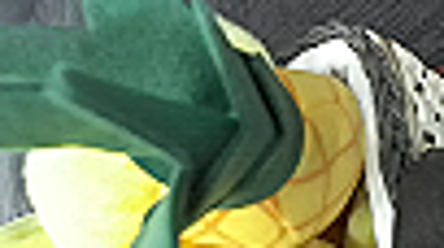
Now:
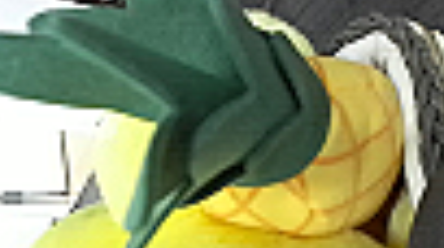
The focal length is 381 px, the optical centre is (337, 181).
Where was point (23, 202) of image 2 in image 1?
out of view
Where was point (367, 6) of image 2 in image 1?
out of view
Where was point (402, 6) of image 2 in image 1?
out of view
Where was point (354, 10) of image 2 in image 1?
out of view
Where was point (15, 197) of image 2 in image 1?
out of view
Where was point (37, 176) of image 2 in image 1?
out of view
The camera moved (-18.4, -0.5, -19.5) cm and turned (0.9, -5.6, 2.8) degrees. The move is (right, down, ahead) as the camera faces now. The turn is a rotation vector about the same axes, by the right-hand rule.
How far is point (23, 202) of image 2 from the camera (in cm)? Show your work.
Same point in image 1: out of view, so can't triangulate
Estimated depth ~ 268.0 cm
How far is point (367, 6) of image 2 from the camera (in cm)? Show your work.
Same point in image 1: out of view, so can't triangulate
Estimated depth ~ 78.5 cm
